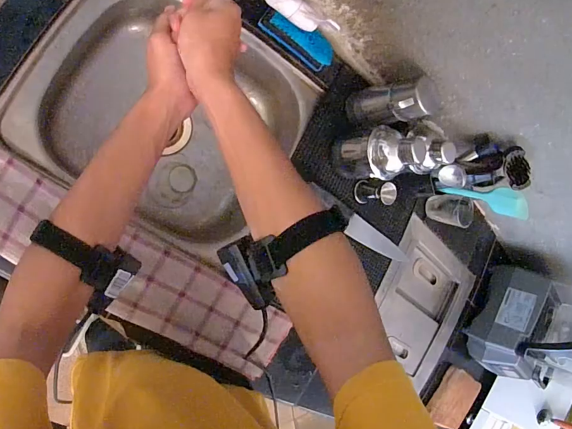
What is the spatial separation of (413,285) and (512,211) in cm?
30.5

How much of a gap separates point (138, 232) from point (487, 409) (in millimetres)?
1201

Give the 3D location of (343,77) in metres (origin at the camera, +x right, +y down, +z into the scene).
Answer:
(0.115, -0.255, 0.699)

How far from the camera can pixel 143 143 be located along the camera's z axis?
1.120 ft

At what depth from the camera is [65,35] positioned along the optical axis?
1.542ft

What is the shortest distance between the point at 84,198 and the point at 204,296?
1.068 feet

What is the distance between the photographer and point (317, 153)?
2.264 ft

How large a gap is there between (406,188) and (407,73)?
0.247m

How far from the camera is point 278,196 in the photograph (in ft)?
1.070

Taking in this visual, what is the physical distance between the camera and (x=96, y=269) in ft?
1.004

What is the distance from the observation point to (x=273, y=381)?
673mm

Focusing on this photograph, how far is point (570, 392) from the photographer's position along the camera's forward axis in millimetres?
839

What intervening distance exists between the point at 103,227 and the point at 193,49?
0.186 m

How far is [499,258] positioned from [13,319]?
3.717ft

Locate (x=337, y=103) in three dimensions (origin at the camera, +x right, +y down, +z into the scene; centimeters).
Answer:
(9.9, -20.3, 69.8)

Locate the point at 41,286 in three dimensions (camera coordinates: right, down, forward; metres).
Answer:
(-0.186, 0.054, 0.253)

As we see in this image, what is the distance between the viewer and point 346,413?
27.5 centimetres

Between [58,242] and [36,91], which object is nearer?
[58,242]

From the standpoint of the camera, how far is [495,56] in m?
0.495
